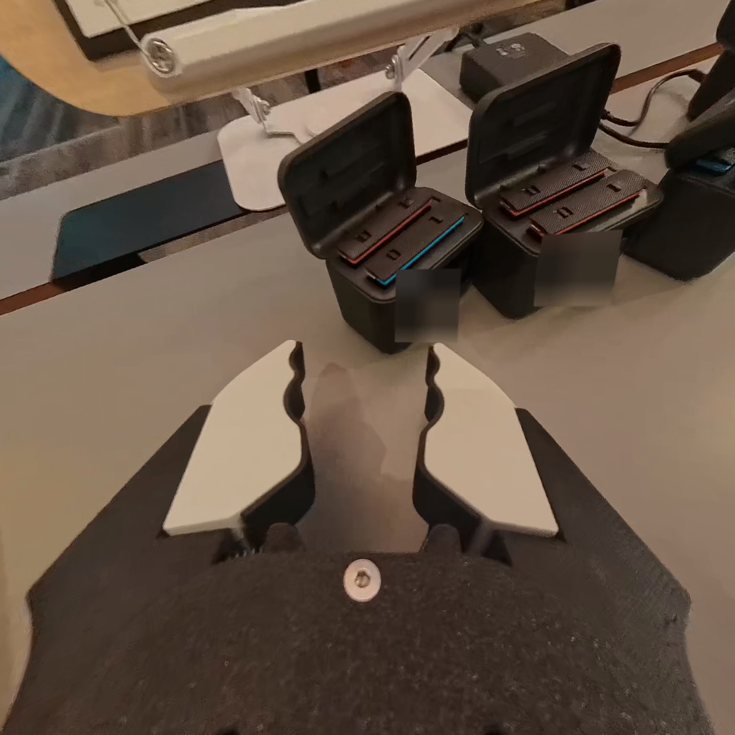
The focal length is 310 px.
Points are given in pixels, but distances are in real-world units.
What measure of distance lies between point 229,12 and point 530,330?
21.1 centimetres

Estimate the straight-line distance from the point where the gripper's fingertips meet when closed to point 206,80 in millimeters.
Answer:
161

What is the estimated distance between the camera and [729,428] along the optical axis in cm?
13.9

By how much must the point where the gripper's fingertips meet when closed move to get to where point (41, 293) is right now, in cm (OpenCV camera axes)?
(-26.0, -5.0, 10.3)

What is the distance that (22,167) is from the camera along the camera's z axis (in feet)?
6.055

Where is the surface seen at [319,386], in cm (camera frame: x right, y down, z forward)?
(-2.7, 1.1, 17.5)

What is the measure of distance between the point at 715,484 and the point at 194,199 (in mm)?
389

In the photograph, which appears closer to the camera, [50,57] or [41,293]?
[50,57]

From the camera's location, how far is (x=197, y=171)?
0.297 meters

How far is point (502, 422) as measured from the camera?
0.283 ft

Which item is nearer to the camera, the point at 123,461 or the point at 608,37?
the point at 123,461

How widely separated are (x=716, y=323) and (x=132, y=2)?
326 millimetres

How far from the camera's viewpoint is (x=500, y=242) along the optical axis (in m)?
0.151

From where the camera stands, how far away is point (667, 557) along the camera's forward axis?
0.121 meters

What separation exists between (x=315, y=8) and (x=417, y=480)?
0.208 metres

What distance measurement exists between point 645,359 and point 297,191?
0.191m

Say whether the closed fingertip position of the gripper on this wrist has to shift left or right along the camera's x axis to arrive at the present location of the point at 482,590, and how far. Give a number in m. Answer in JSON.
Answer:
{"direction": "right", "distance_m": 0.019}

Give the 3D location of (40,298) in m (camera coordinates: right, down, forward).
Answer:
(-0.259, -0.055, 0.244)

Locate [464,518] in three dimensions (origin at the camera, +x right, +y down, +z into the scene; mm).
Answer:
(20, 32, 65)

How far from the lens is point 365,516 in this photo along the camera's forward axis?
0.465 feet

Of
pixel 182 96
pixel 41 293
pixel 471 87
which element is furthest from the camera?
pixel 471 87

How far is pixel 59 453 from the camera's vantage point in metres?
0.175

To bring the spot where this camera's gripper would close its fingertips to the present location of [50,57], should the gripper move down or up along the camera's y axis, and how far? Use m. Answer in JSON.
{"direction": "up", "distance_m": 0.140}

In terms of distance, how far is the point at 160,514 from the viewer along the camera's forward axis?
0.201ft

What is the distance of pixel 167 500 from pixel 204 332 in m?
0.163

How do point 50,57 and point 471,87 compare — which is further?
point 471,87

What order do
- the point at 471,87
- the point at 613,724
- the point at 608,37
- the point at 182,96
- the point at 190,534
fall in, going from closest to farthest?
the point at 613,724 → the point at 190,534 → the point at 182,96 → the point at 471,87 → the point at 608,37
